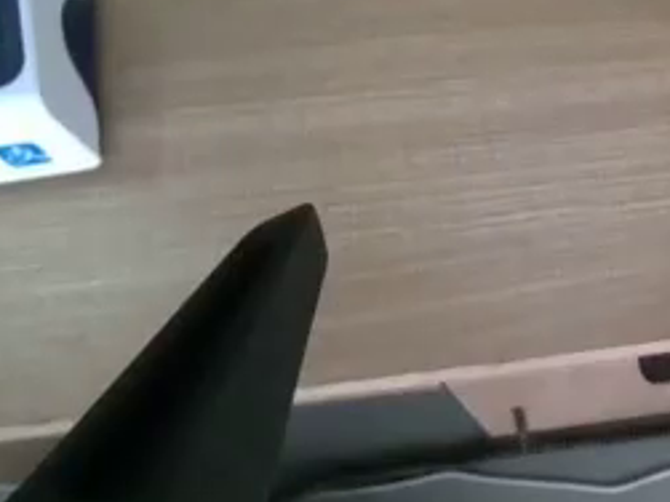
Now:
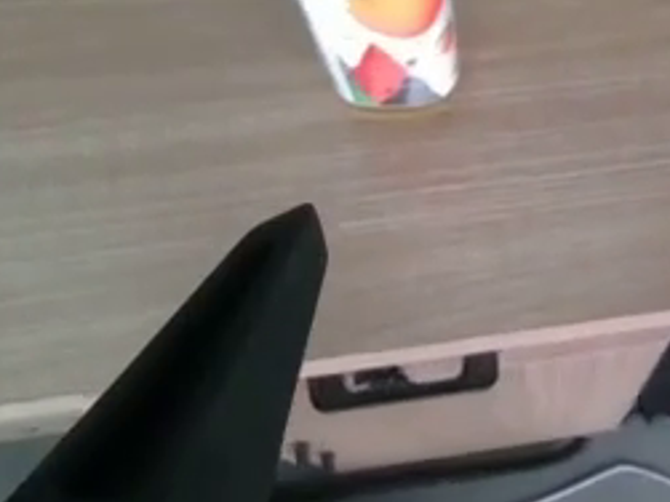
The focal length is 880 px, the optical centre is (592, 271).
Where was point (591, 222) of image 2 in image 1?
out of view
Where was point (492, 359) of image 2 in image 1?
out of view
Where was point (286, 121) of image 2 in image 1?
[657, 87]
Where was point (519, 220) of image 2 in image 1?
out of view
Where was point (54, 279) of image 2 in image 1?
[442, 248]
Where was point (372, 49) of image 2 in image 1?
out of view
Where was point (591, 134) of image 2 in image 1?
out of view
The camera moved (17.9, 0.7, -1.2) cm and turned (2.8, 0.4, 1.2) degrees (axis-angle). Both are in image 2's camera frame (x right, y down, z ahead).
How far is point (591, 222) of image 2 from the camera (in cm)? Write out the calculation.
Match in image 1: out of view, so can't triangulate
Depth by eye ≈ 43.6 cm
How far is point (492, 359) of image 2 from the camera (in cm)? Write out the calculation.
Match in image 1: out of view, so can't triangulate
Depth by eye ≈ 49.9 cm
